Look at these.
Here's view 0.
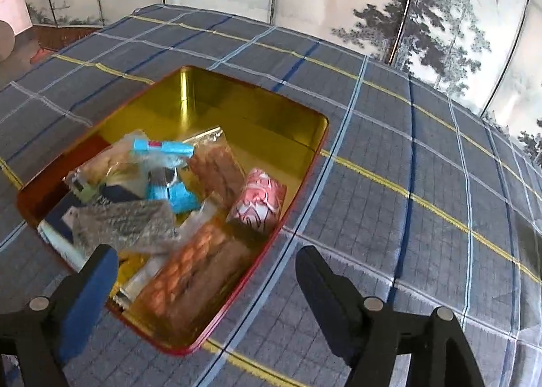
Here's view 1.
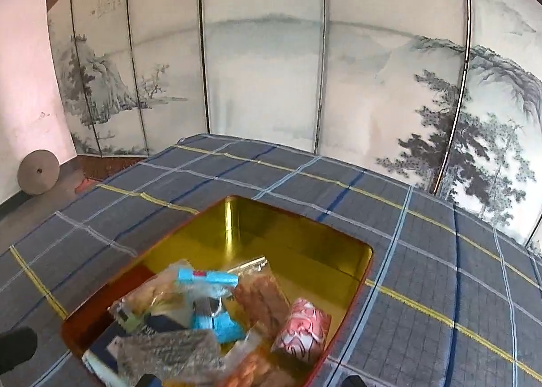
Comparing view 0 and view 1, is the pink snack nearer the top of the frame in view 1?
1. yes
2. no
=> 2
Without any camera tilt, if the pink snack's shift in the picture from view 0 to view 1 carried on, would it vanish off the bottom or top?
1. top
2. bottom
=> 2
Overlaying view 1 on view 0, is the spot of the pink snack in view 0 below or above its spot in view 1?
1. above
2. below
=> 1
